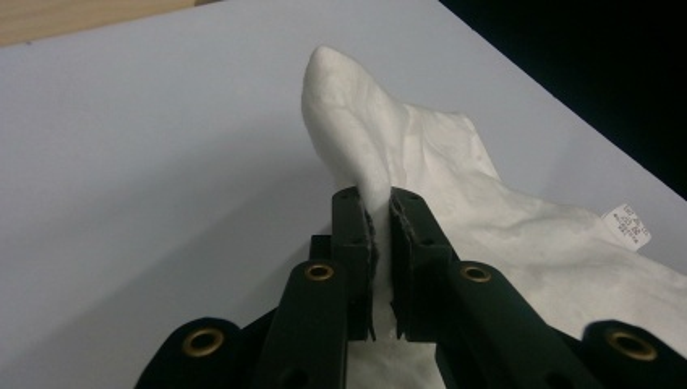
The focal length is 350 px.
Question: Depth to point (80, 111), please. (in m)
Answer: 0.185 m.

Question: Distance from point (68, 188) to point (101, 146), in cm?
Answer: 2.8 cm.

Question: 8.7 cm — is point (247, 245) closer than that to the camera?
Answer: No.

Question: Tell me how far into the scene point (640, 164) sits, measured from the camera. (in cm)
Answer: 44.1 cm.

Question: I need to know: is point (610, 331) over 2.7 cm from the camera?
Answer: Yes.

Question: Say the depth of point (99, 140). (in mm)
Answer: 180 mm.

